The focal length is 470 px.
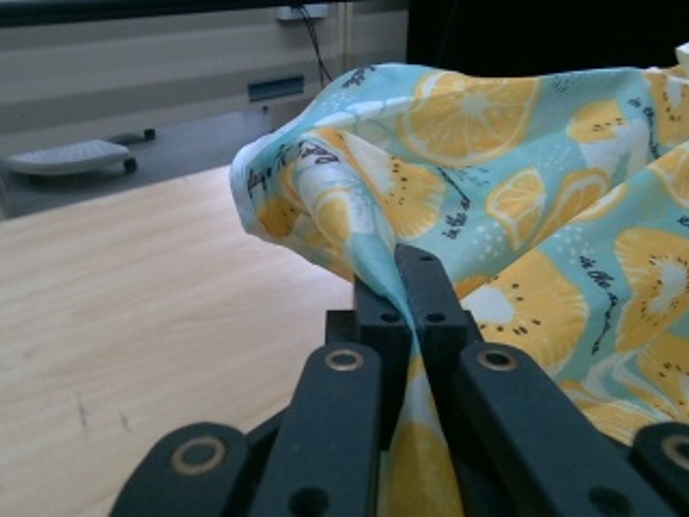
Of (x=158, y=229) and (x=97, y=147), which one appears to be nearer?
(x=158, y=229)

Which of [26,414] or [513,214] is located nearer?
[513,214]

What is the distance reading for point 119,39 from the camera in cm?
123.5

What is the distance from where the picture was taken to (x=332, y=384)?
0.216ft

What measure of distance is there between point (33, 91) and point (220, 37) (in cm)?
52.1

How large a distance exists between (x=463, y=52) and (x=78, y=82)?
1.185 m

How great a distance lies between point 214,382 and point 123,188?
63.08 inches

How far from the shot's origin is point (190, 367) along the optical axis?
31.2cm

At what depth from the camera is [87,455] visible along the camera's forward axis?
25.9 centimetres

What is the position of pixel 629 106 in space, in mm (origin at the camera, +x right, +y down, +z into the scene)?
(121, -64, 197)

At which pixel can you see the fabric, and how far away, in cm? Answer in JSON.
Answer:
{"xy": [554, 203], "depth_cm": 16.9}

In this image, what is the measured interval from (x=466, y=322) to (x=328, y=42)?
166.8cm

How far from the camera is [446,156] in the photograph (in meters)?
0.174

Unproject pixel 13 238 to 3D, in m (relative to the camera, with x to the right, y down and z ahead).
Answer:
(-0.309, -0.019, 0.434)

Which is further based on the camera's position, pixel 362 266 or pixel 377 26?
pixel 377 26

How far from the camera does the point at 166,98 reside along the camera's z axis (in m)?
1.385

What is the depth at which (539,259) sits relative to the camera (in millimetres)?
145

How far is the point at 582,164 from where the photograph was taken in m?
0.180
